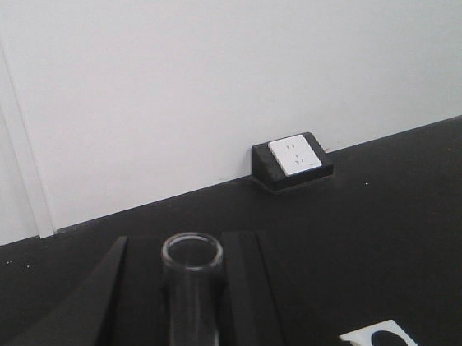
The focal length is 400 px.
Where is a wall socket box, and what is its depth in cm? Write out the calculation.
Pixel: (293, 160)
Edge pixels: (251, 173), (324, 152)
Span in the image = √((324 - 251)² + (173 - 152)²) = 76 px
Actual span ≈ 15.6 cm
Depth = focal length × actual span / span in the image = 400 × 15.6 / 76 = 82.1 cm
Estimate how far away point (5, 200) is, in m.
0.687
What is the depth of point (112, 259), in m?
0.106
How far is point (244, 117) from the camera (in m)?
0.819
